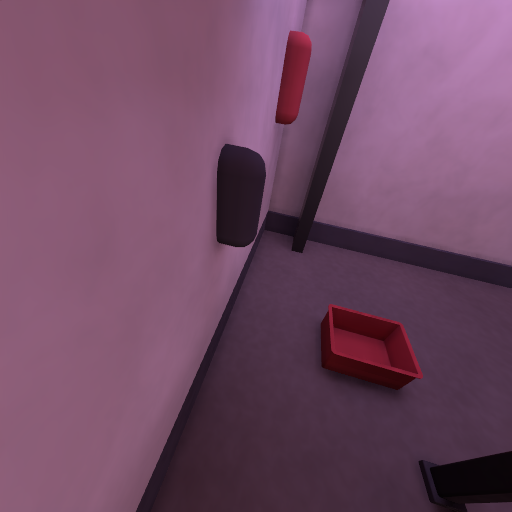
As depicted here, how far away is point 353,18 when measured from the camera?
3.418 ft

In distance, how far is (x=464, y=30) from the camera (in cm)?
98.6

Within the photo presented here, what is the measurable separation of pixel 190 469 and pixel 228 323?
0.536m

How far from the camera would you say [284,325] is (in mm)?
1107

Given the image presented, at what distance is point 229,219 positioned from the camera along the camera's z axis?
0.506 meters

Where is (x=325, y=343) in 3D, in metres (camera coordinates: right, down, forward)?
(0.333, 0.419, 0.979)

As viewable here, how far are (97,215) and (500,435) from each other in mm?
1527

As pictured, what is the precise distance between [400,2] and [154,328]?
1.715 meters

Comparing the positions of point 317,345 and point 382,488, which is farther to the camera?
point 317,345

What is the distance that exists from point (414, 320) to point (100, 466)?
1.537 meters

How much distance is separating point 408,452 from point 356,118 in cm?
166.4

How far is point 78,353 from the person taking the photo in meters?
0.207

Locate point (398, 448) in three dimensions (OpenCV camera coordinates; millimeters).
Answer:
(530, 716, 761)

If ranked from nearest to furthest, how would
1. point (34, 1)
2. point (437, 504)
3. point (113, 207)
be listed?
point (34, 1)
point (113, 207)
point (437, 504)

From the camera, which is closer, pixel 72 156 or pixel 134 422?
pixel 72 156

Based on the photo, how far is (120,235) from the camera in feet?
0.730

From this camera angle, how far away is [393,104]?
1.195m

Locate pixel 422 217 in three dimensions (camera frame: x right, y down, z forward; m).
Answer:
(1.237, -0.286, 1.519)

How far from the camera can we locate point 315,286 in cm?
137.2

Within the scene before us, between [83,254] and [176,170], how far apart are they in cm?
16.9

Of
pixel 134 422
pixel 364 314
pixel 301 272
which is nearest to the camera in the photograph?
pixel 134 422

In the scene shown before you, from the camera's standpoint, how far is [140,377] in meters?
0.339

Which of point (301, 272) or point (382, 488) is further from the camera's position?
point (301, 272)
